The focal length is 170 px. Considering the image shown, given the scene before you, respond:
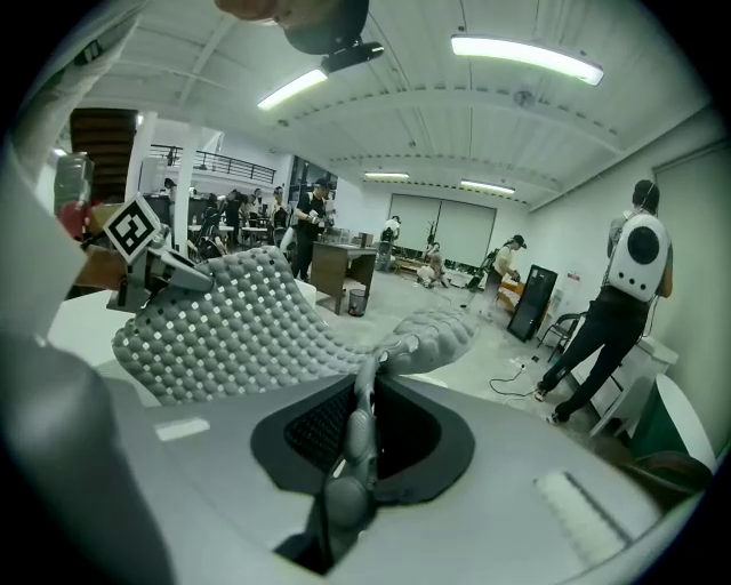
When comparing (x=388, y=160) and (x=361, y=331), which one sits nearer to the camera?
(x=361, y=331)

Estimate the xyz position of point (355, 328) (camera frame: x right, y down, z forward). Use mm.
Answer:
(-118, 369, 1659)

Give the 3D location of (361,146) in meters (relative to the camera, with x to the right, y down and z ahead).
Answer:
(-0.134, -3.011, 2.997)

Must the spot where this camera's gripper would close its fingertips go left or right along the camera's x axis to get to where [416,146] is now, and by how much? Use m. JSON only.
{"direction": "right", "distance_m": 0.921}

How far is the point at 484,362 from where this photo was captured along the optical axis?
4.657ft

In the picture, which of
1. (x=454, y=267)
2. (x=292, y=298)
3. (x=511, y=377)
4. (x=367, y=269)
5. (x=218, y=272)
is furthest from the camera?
(x=454, y=267)

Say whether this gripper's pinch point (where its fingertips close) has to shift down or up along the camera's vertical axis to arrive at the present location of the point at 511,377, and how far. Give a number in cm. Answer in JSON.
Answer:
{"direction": "down", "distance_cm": 73.8}

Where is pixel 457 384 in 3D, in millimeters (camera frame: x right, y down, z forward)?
(683, 716, 1140)

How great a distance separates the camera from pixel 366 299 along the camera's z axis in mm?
1854

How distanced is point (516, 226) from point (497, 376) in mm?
4345

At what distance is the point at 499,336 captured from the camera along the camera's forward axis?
1968 mm

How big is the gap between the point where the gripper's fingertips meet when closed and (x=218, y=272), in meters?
0.313

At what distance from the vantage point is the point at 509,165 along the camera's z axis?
2.163 m

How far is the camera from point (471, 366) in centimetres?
135.8

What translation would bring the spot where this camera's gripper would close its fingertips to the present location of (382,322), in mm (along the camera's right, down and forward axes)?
(162, 298, 1758)

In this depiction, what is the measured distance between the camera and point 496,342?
181.7 centimetres

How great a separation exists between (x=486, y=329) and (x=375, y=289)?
72.36 inches

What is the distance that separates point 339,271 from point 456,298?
8.606ft

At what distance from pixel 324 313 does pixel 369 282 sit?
776 millimetres

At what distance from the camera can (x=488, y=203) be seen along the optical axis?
147.61 inches

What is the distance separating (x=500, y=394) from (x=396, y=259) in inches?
163.15

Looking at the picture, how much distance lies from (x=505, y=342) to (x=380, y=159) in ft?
13.888

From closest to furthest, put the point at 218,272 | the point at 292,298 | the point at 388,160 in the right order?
the point at 218,272
the point at 292,298
the point at 388,160

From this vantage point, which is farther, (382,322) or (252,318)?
(382,322)

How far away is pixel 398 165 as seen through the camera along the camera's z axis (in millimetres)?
3414

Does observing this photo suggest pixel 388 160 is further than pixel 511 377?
Yes

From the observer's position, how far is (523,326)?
184.9cm
